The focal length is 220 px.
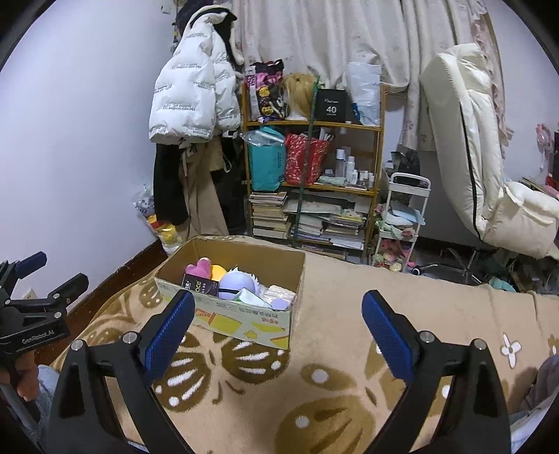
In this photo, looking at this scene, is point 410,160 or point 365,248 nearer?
point 410,160

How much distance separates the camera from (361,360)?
299 millimetres

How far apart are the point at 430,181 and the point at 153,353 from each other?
1.447 metres

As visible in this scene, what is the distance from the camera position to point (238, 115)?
92.7 cm

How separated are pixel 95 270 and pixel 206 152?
923 millimetres

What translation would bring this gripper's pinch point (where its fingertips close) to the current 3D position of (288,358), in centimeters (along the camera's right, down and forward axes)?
(1.5, 17.5, 18.8)

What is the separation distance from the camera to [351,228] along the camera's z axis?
3.737ft

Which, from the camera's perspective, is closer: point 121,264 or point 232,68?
point 232,68

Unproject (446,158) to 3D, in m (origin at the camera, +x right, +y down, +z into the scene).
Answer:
(0.764, -0.334, 0.716)

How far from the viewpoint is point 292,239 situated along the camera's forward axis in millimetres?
1220

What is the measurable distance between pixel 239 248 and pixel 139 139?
108.6 cm

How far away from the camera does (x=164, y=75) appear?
632 mm

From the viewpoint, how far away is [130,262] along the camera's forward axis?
3.592 feet

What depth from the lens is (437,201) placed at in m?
1.103

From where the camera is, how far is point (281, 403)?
24.5 centimetres

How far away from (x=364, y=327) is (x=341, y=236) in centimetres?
85.2

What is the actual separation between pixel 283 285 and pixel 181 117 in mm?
719

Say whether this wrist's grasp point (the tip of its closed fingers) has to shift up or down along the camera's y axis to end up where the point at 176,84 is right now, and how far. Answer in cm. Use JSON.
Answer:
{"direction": "up", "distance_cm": 62.9}

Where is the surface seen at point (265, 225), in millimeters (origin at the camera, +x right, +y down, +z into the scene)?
(-74, -36, 1237)

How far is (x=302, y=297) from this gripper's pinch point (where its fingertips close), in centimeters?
32.7

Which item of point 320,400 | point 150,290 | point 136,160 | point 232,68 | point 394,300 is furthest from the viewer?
point 136,160

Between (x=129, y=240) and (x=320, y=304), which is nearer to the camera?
(x=320, y=304)

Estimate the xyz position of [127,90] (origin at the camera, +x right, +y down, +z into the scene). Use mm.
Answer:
(-859, -800, 795)

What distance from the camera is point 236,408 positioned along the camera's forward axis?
235 mm

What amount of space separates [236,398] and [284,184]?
99.0 cm

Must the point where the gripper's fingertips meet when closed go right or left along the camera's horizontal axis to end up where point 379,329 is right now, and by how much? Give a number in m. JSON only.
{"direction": "right", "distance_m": 0.046}

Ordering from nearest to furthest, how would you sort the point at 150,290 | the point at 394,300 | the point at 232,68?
the point at 394,300, the point at 150,290, the point at 232,68
